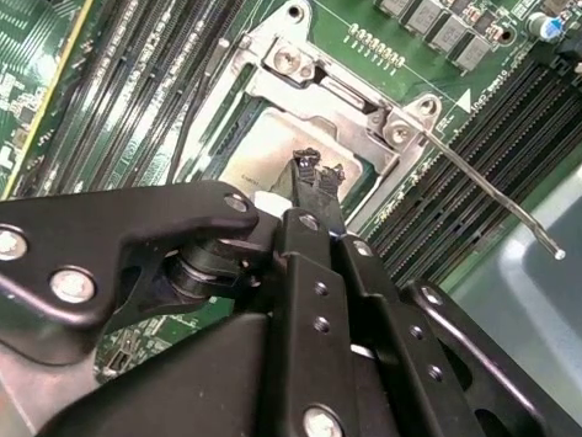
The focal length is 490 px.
farther from viewpoint the raised locking lever at pixel (492,195) vs pixel (57,326):
The raised locking lever at pixel (492,195).
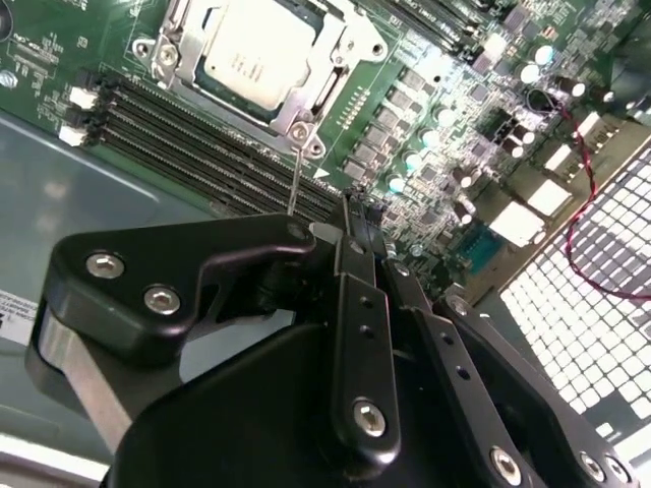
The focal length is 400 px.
farther from viewpoint the cpu cover at pixel (331,63) vs pixel (520,165):
Pixel (520,165).
